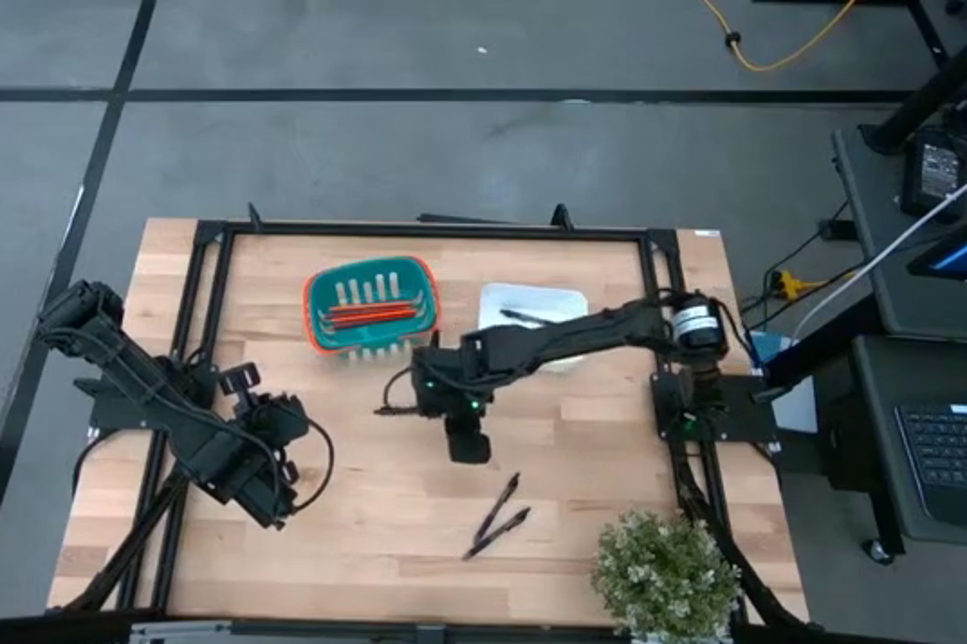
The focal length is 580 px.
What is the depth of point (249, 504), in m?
0.684
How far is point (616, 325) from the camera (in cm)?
70.4
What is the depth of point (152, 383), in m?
0.631
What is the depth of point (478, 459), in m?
0.873
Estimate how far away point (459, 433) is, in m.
0.875
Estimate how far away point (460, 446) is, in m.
0.861
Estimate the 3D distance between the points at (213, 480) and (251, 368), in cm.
19.8
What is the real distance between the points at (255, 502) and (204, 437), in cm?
11.3
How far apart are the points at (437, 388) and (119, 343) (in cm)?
44.8
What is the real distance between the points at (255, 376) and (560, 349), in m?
0.411
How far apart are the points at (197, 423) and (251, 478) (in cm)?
10.2
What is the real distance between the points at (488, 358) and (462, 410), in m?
0.148
